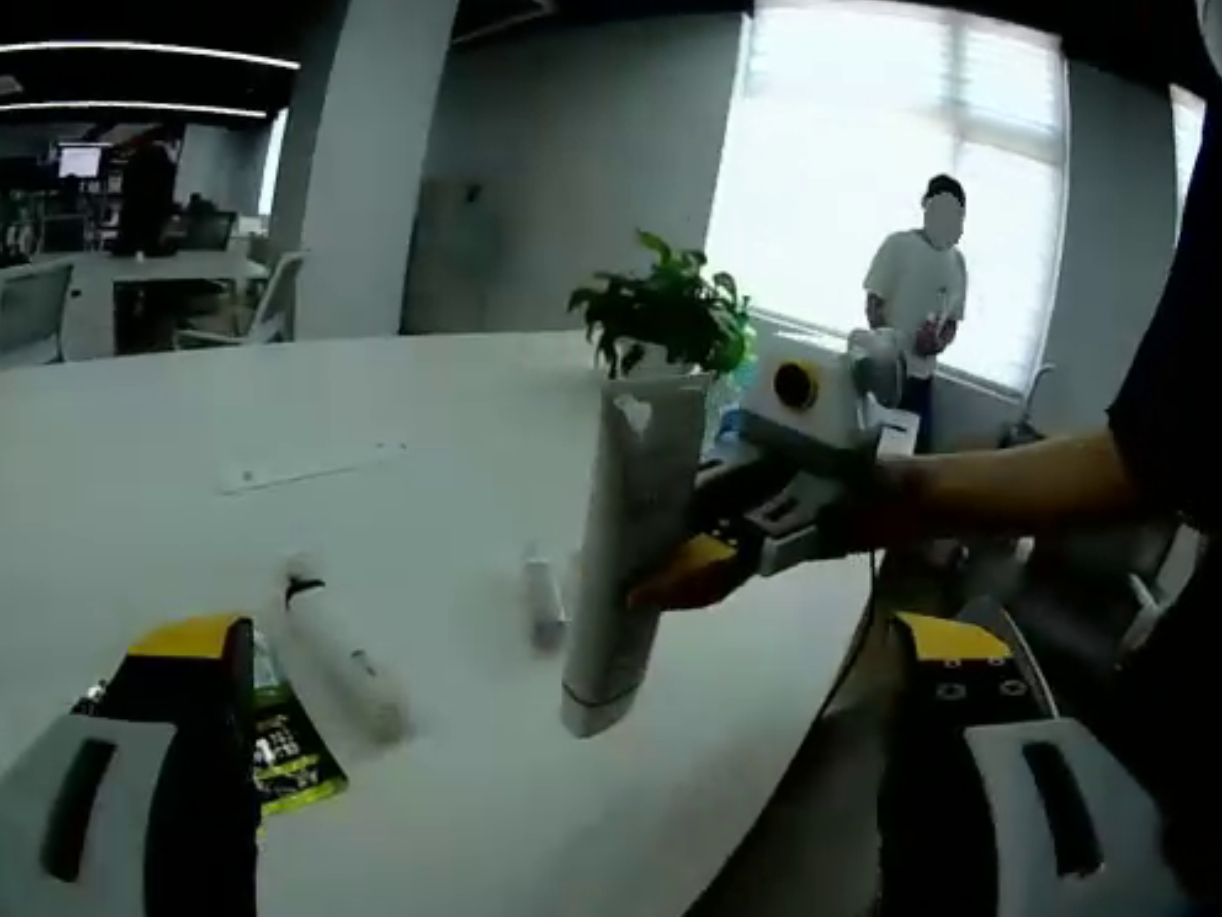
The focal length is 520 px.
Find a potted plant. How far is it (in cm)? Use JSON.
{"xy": [668, 301], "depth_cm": 105.7}
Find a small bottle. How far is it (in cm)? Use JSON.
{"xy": [543, 590], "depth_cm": 42.0}
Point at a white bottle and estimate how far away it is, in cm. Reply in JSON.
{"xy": [341, 666], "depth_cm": 28.2}
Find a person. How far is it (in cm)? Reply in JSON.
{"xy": [917, 292], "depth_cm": 171.5}
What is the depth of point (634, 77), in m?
2.752
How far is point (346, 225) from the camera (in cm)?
273.3
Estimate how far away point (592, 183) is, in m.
3.003
